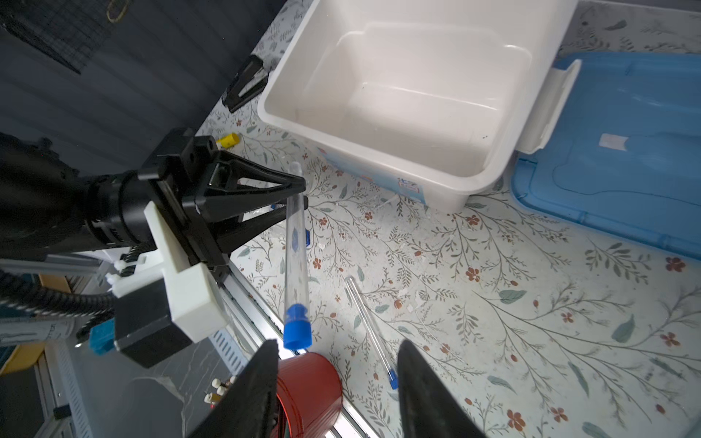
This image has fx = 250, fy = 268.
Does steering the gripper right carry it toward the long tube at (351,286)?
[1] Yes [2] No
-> 1
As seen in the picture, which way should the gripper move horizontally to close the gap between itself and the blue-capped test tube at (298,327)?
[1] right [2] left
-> 2
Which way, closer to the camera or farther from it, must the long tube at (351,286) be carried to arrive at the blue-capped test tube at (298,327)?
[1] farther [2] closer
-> 2
